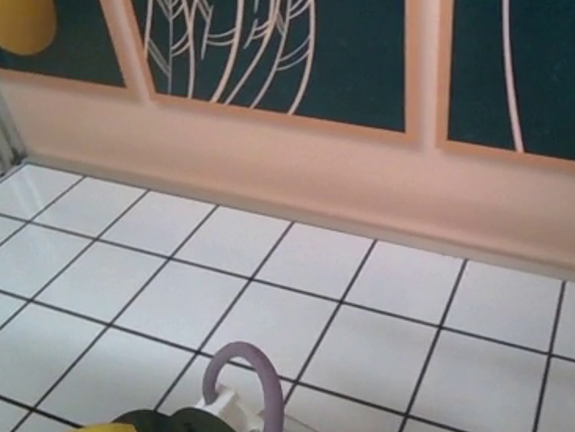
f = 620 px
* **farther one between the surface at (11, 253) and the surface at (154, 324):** The surface at (11, 253).
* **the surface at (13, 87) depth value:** 86 centimetres.
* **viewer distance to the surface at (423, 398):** 50 centimetres.
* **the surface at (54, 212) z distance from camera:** 78 centimetres.
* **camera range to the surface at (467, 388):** 50 centimetres.
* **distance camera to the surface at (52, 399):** 56 centimetres.
